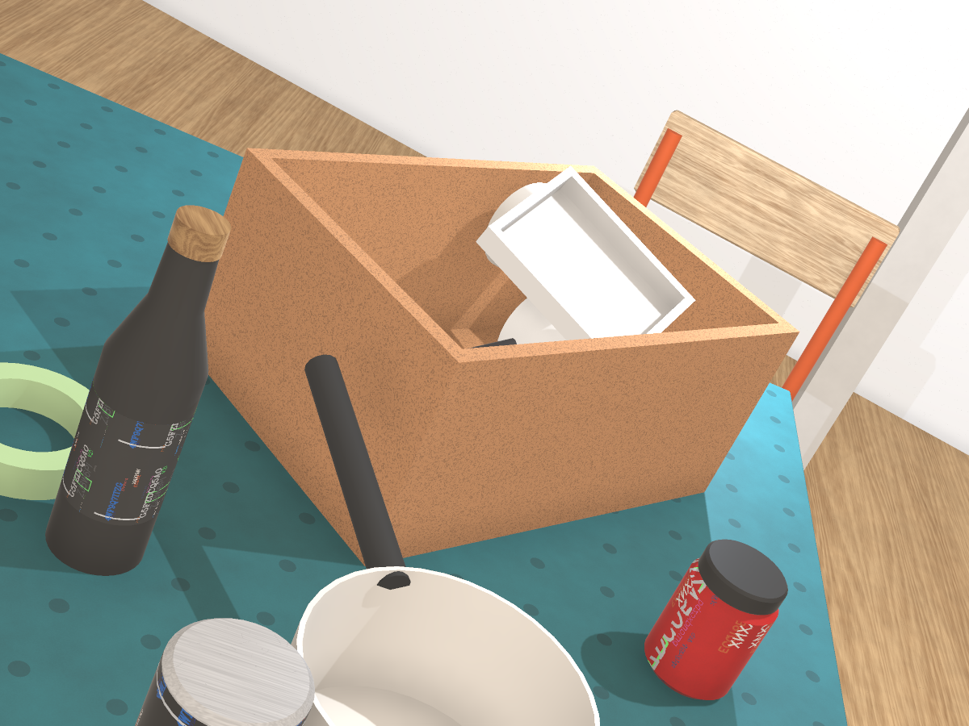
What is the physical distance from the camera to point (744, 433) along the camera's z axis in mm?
1323

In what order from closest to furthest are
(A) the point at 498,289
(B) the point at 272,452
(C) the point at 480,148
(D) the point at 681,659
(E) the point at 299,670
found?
(E) the point at 299,670 → (D) the point at 681,659 → (B) the point at 272,452 → (A) the point at 498,289 → (C) the point at 480,148

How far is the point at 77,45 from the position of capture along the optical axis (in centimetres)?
376.4

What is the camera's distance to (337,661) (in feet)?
2.65

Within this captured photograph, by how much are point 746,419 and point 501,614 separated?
1.398 ft

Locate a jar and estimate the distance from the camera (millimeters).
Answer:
[715,619], 914 millimeters

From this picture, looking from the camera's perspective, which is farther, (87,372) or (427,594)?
(87,372)

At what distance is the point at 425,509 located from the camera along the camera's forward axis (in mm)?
934

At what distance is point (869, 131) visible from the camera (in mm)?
3627

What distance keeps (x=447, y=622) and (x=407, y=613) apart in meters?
0.03

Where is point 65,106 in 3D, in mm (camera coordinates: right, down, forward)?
(-402, -247, 1336)

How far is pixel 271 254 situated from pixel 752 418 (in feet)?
1.88

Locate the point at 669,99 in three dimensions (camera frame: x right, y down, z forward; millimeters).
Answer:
(504, -717, 3782)

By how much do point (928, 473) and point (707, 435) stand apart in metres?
2.68

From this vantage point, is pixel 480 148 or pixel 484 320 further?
pixel 480 148

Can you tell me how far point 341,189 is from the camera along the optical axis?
106.1 cm

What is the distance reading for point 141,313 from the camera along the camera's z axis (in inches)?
29.85

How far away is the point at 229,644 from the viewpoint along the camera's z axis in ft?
2.17
